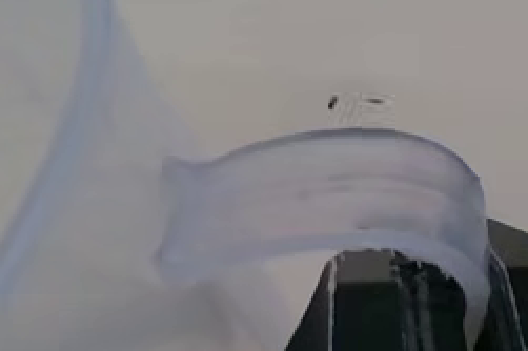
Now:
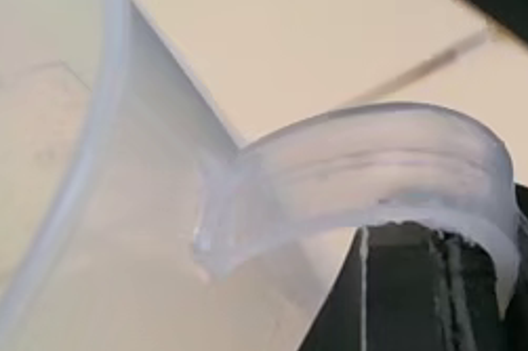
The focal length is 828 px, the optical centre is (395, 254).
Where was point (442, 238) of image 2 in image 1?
moved
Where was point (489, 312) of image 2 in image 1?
on the gripper
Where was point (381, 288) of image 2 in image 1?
on the gripper
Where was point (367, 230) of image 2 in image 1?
moved
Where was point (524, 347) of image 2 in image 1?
on the gripper
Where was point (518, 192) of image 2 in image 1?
on the gripper
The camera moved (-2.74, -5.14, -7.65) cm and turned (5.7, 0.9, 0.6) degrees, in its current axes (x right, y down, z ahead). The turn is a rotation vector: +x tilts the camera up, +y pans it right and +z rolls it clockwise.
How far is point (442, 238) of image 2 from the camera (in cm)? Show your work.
Match in image 1: it moved, so can't triangulate
Estimated depth ≈ 7.7 cm
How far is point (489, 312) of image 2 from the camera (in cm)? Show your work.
Match in image 1: it moves with the camera, so can't triangulate
Estimated depth ≈ 7.0 cm
